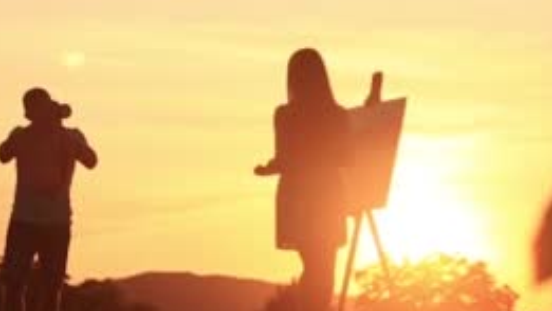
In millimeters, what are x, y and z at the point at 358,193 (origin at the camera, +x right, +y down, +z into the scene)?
(607, 280, 14451)

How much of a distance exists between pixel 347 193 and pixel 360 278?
14382 mm

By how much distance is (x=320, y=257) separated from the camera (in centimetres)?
1377

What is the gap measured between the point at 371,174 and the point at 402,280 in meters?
5.54

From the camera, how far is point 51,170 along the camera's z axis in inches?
537

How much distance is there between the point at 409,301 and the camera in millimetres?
18178

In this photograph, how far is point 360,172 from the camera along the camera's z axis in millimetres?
14308

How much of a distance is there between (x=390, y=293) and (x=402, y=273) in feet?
16.4

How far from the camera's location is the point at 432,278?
19245mm

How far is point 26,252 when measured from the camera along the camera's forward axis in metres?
13.9

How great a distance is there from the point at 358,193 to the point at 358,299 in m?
8.55

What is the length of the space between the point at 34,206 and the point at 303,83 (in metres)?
2.13

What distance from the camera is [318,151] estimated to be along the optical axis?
13.5 m

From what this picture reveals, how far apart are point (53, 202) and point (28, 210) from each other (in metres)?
0.19

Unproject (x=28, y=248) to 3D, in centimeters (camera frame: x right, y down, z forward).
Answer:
(-175, 66, 1385)

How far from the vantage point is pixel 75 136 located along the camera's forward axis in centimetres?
1368

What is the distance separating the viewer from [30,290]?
568 inches

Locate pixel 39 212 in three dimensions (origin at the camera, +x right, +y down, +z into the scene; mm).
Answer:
(-1660, 400, 13720)
